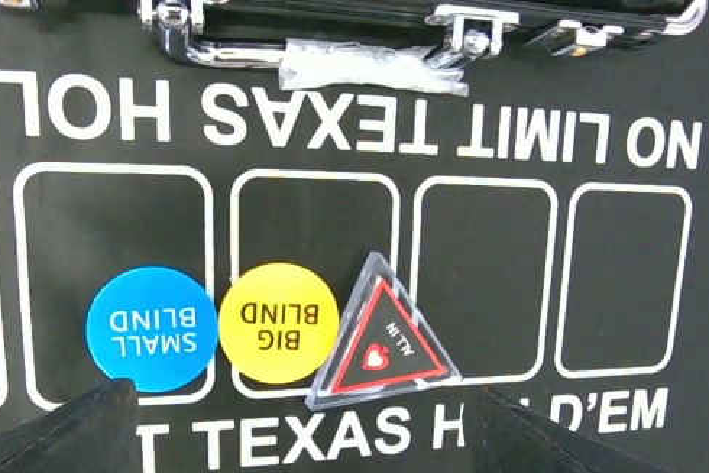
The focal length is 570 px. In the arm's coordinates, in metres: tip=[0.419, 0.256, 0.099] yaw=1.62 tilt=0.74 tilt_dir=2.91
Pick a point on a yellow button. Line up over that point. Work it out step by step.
Yellow button: pixel (279, 316)
Going straight down, the gripper lands at: (251, 334)
Gap right in the picture ≈ 0.011 m
Gap up in the picture ≈ 0.006 m
Picture right, in the arm's axes = (cos(yaw), sin(yaw)) = (cos(1.62), sin(1.62)) = (-0.049, 0.999)
Picture up, in the arm's axes = (-sin(yaw), cos(yaw)) = (-0.999, -0.049)
Move = gap right × picture right + gap up × picture up = 0.011 × (-0.049, 0.999) + 0.006 × (-0.999, -0.049) = (-0.007, 0.011) m
Goal = tip + move = (0.419, 0.256) + (-0.007, 0.011) = (0.412, 0.267) m
Length of the move = √((-0.007)² + 0.011²) = 0.013 m
Lined up already (within 0.02 m)? 0.013 < 0.02, so yes
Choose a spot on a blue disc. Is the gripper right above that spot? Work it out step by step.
Blue disc: pixel (151, 324)
Going straight down, the gripper lands at: (251, 334)
Gap right in the picture ≈ -0.039 m
Gap up in the picture ≈ 0.005 m
Picture right, in the arm's axes = (cos(yaw), sin(yaw)) = (cos(1.62), sin(1.62)) = (-0.049, 0.999)
Picture up, in the arm's axes = (-sin(yaw), cos(yaw)) = (-0.999, -0.049)
Move = gap right × picture right + gap up × picture up = -0.039 × (-0.049, 0.999) + 0.005 × (-0.999, -0.049) = (-0.003, -0.039) m
Goal = tip + move = (0.419, 0.256) + (-0.003, -0.039) = (0.416, 0.217) m
Length of the move = √((-0.003)² + (-0.039)²) = 0.039 m
Lined up (within 0.02 m)? 0.039 ≥ 0.02, so no
